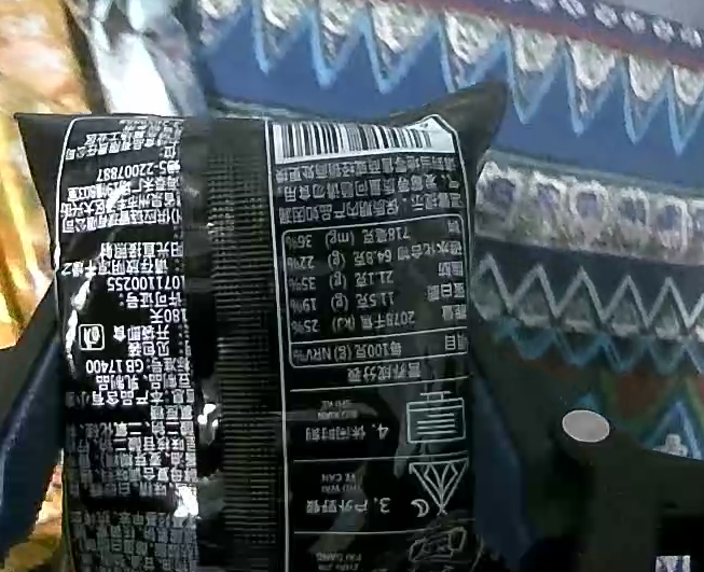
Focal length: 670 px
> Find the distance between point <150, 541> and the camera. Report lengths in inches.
Looks like 3.8in.
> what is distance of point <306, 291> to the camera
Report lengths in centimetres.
The camera is 9.9cm from point <306, 291>.
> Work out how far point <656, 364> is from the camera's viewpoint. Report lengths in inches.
Approximately 9.1in.
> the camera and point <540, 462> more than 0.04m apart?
Yes
